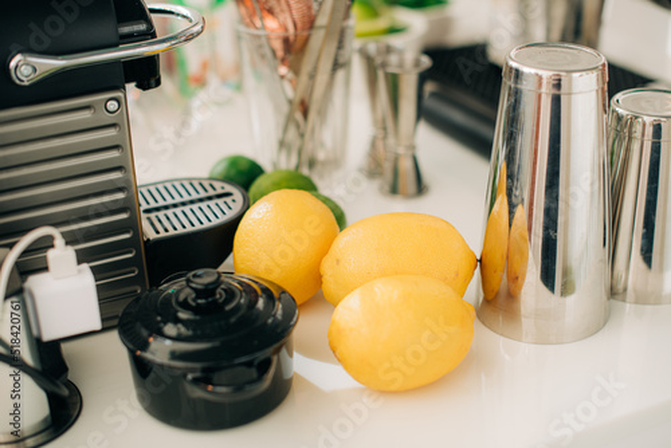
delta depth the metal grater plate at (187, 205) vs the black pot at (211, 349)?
about 5.9 inches
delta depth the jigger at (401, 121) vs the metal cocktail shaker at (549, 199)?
about 8.1 inches
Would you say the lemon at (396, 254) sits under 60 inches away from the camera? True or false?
true
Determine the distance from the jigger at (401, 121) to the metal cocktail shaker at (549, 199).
about 9.0 inches
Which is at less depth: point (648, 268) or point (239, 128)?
point (648, 268)
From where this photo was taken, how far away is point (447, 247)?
about 27.5 inches
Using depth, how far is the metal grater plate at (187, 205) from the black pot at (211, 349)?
about 6.8 inches
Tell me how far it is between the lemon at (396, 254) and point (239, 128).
about 15.6 inches
